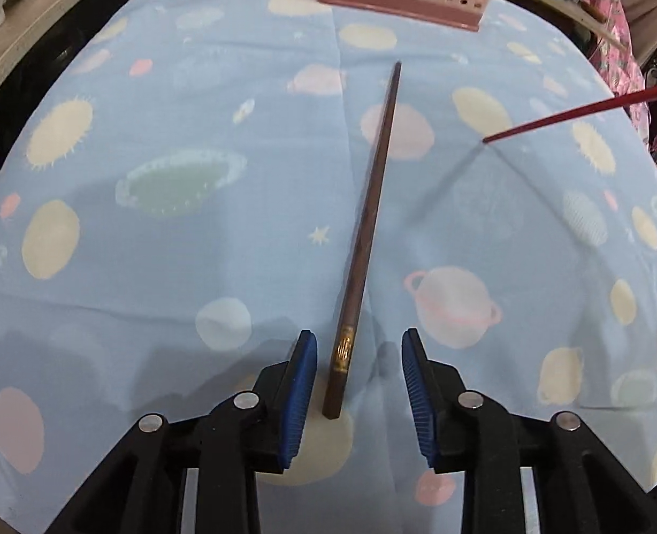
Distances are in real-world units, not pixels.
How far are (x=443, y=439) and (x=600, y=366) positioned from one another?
0.161 meters

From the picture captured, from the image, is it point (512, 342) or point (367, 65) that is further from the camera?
point (367, 65)

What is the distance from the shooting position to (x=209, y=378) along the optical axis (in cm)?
12.7

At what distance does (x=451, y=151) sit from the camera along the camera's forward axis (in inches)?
7.38

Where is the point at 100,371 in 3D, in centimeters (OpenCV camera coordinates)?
(-10.5, 4.8, 11.9)

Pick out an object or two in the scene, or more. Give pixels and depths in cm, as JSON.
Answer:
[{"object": "blue planet-print tablecloth", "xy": [169, 119], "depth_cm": 17.2}, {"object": "brown chopstick", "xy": [365, 236], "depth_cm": 15.7}]

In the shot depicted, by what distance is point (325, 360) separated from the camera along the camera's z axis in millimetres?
136

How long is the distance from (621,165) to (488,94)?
0.174 m

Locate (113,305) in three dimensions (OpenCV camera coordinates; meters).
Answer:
(-0.102, 0.019, 0.131)

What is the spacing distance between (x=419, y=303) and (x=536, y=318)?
7.2 centimetres

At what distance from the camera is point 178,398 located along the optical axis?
0.121 metres

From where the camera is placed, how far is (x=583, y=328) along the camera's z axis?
154mm

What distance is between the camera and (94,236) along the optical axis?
140 millimetres

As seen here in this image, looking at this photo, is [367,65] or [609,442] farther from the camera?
[367,65]

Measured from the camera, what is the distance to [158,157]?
6.35 inches

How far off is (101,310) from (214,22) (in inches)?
9.82

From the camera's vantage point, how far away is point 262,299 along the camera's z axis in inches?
5.58

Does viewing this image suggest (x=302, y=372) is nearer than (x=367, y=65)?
Yes
